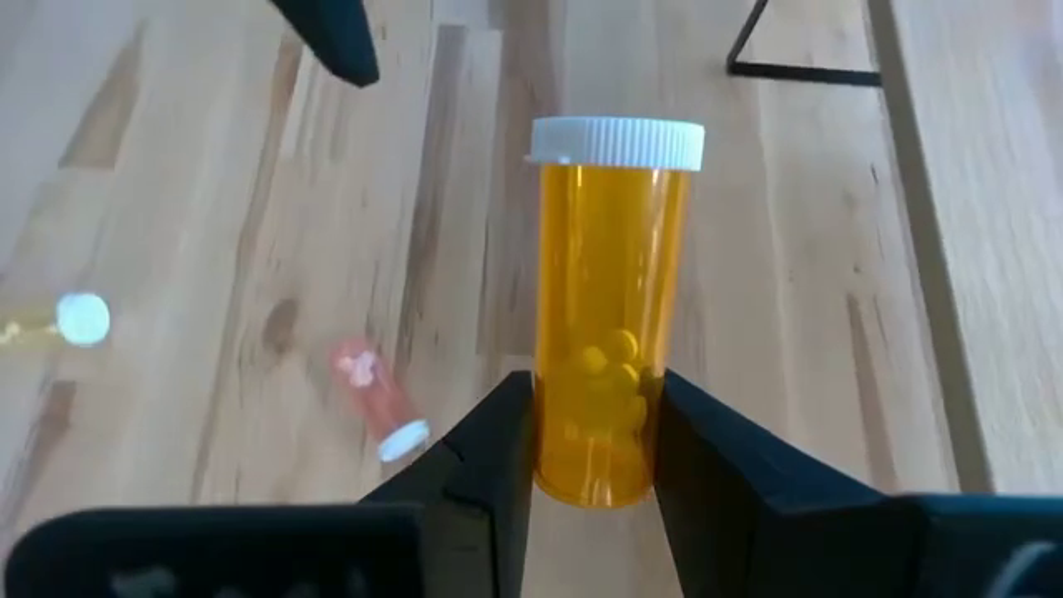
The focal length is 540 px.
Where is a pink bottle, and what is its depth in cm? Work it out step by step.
Position in the image: (396, 426)
Edges: (357, 407), (400, 385)
Size in the image = sqrt((400 - 357)^2 + (407 - 385)^2) = 48 px
Actual size: about 2.5 cm
Distance from the camera = focal length * actual size / size in the image = 540 * 2.5 / 48 = 28.1 cm
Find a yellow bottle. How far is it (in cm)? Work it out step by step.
Position in the image: (618, 163)
Edges: (575, 503), (620, 119)
Size in the image = sqrt((620 - 575)^2 + (503 - 119)^2) = 387 px
Actual size: about 6.4 cm
Distance from the camera = focal length * actual size / size in the image = 540 * 6.4 / 387 = 8.9 cm
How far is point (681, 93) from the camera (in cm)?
36.6
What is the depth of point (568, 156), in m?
0.09
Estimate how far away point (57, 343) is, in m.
0.29
